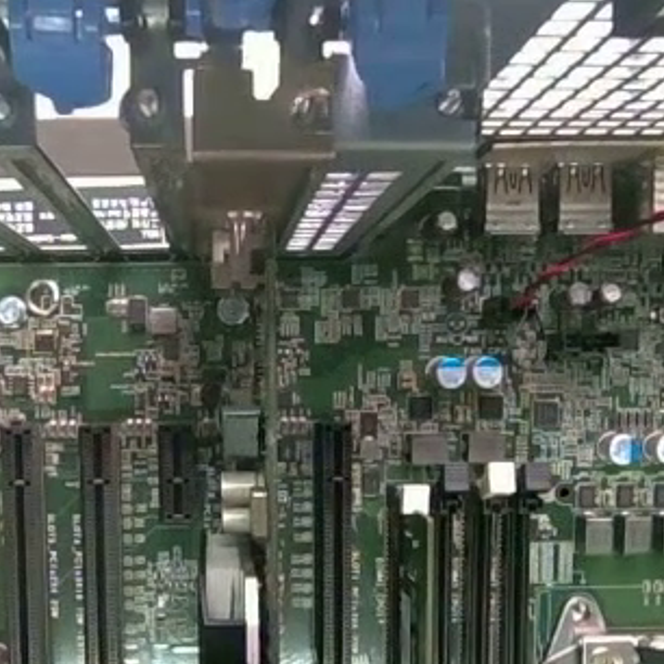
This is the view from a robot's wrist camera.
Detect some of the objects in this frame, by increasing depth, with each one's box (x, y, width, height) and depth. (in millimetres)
- blue capacitor: [471, 356, 35, 35], 219 mm
- blue capacitor: [427, 356, 42, 35], 220 mm
- black expansion slot: [156, 425, 41, 100], 225 mm

